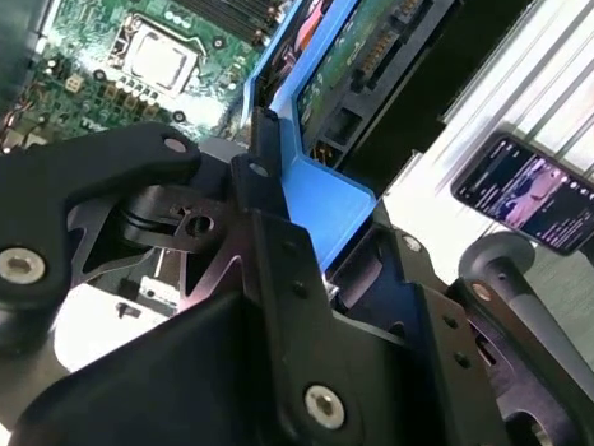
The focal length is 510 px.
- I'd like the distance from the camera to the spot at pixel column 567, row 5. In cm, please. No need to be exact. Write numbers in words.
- forty-two centimetres
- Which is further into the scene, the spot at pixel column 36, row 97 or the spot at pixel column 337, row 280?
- the spot at pixel column 36, row 97
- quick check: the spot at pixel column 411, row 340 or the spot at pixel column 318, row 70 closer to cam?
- the spot at pixel column 411, row 340
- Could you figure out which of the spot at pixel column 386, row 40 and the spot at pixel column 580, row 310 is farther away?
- the spot at pixel column 580, row 310
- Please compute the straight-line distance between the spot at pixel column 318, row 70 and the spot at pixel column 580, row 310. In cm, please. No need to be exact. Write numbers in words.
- one hundred eighty-eight centimetres
